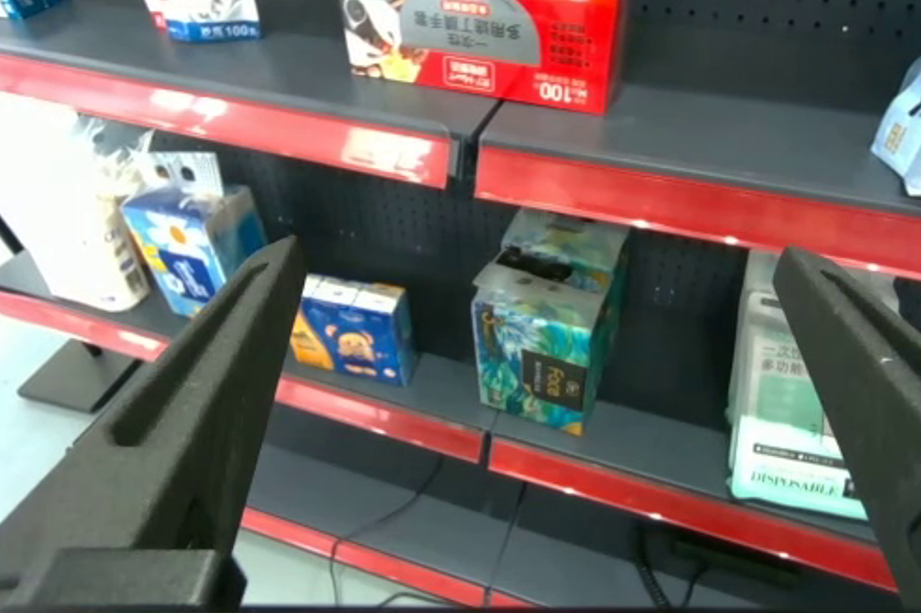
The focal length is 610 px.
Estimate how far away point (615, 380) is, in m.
0.784
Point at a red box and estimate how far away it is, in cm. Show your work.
Position in the image: (488, 19)
Edges: (346, 28), (623, 28)
Size in the image = 623 − 346 = 277 px
Real size ≈ 23.1 cm
Depth = focal length × real size ÷ size in the image = 610 × 23.1 ÷ 277 = 50.9 cm
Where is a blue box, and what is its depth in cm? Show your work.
Position in the image: (197, 230)
Edges: (149, 263), (254, 210)
Size in the image = √((254 − 149)² + (263 − 210)²) = 118 px
Real size ≈ 14.6 cm
Depth = focal length × real size ÷ size in the image = 610 × 14.6 ÷ 118 = 75.5 cm
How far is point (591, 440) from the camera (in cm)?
71.8
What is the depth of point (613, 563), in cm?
94.8
